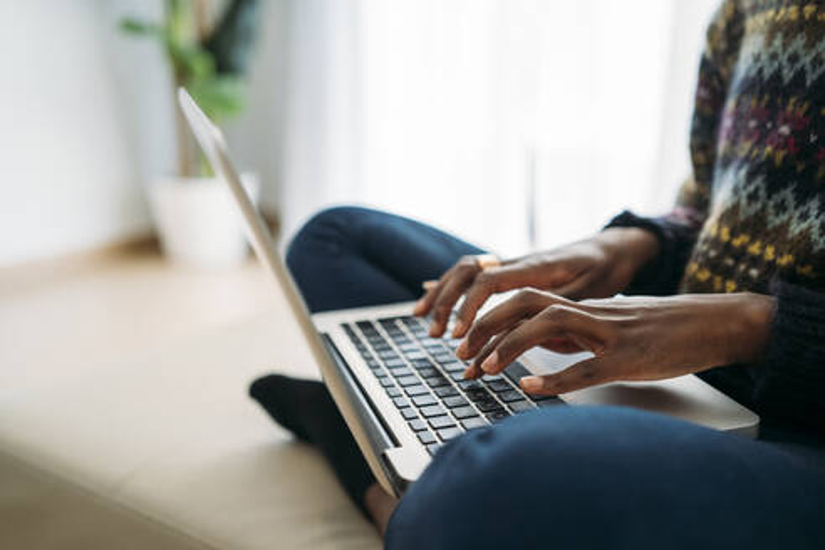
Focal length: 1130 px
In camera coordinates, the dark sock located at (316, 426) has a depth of 75.1cm.
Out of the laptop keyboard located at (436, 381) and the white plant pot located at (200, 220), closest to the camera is the laptop keyboard.
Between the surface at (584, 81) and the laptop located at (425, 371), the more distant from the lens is the surface at (584, 81).
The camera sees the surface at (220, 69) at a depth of 186.7cm.
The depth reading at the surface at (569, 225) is 162.4cm.
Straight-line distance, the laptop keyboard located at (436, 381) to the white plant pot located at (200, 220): 128.1cm.
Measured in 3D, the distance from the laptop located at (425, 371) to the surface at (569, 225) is 95.7cm.
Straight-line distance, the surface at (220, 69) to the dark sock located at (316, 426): 122.7cm.
